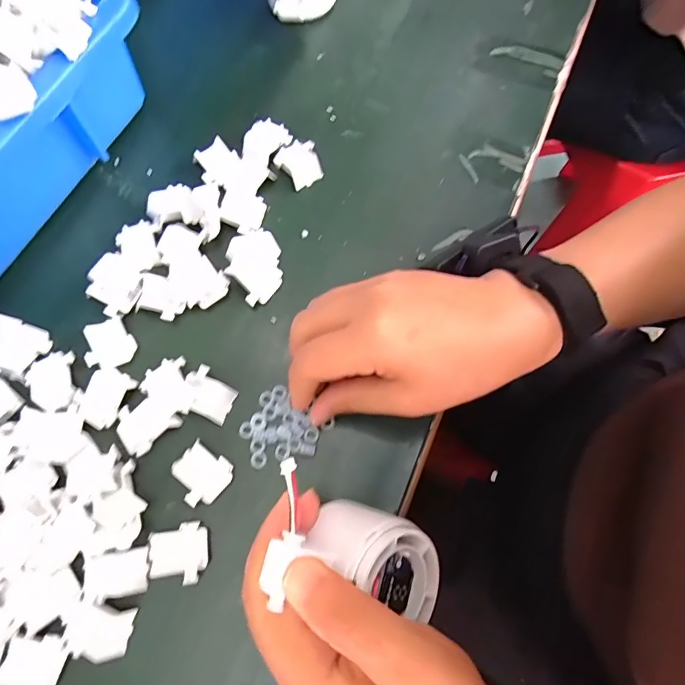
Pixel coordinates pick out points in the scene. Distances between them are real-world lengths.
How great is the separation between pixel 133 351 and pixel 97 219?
0.108 meters

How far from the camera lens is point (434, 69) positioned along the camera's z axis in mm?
379

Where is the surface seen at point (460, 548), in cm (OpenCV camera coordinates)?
(10.5, 18.5, 40.1)

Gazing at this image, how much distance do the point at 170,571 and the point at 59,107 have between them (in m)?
0.278

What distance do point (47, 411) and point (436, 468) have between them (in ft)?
1.057

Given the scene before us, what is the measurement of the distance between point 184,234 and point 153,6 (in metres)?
0.240

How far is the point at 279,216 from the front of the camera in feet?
1.062

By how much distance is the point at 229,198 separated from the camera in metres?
0.321

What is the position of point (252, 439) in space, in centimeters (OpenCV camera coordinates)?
(-5.5, 5.9, 26.9)

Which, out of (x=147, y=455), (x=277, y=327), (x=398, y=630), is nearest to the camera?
(x=398, y=630)

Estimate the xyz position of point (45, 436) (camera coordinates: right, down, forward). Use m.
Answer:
(-0.181, 0.057, 0.266)

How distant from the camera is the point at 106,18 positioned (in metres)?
0.270

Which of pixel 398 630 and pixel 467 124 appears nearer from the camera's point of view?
pixel 398 630

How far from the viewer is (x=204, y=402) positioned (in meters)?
0.268

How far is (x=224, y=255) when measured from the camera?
0.313 metres

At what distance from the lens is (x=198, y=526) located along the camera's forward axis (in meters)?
0.251

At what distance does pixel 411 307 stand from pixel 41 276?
0.860 feet

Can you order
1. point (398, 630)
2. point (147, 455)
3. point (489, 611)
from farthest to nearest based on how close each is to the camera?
point (489, 611) > point (147, 455) > point (398, 630)

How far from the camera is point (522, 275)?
0.782 ft

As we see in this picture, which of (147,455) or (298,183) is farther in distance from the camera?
(298,183)

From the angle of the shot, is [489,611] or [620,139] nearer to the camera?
[489,611]

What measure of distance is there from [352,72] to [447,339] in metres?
0.267

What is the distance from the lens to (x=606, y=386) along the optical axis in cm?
39.2
